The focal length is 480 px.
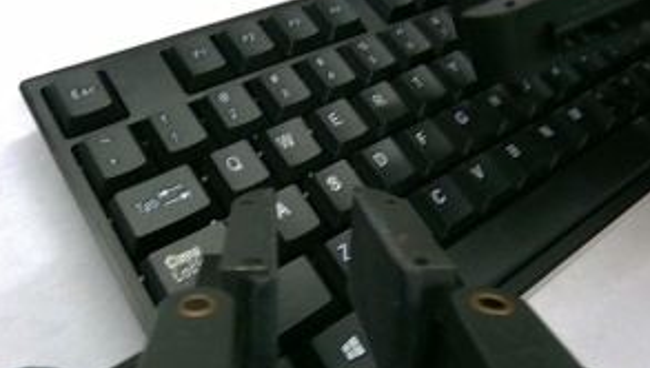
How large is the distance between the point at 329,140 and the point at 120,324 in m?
0.081

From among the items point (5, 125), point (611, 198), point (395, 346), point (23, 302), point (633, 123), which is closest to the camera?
point (395, 346)

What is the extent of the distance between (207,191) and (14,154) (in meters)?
0.063

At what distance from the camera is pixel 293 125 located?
14.8cm

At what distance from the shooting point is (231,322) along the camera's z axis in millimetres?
64

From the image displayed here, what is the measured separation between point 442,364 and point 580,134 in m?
0.143

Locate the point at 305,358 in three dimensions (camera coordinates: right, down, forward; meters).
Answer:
(-0.005, 0.044, 0.119)

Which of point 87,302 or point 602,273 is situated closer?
point 87,302

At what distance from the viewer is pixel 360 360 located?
121 mm

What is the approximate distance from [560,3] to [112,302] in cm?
14.0

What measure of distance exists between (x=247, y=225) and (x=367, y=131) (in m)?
0.080

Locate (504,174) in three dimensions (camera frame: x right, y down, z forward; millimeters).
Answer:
(59, -3, 168)

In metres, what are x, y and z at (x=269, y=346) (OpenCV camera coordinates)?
(-0.009, 0.025, 0.073)

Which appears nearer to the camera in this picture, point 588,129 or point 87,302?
point 87,302

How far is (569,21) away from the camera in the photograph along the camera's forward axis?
12.9 cm

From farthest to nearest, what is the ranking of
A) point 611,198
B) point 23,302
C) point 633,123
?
point 633,123
point 611,198
point 23,302

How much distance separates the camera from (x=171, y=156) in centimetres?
13.1

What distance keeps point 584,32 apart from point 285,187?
0.290ft

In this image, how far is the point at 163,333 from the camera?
0.198 feet

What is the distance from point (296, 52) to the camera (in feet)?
0.548

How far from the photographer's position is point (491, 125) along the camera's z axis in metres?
0.175

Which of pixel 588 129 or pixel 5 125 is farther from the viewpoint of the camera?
pixel 588 129

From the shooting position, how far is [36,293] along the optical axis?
0.121 metres
